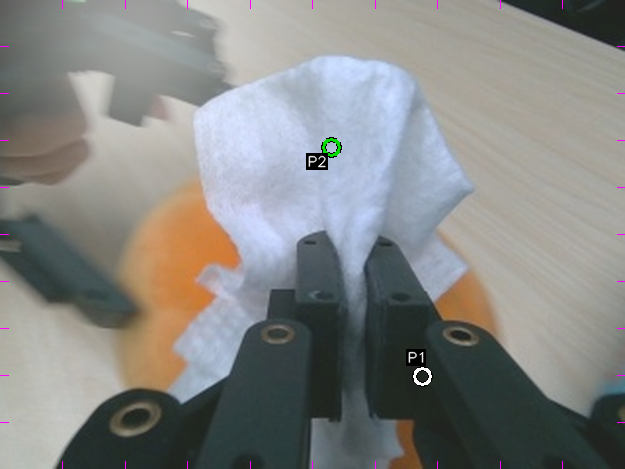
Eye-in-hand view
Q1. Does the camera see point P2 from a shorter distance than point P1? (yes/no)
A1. no

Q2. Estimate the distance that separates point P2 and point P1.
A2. ~6.0 cm

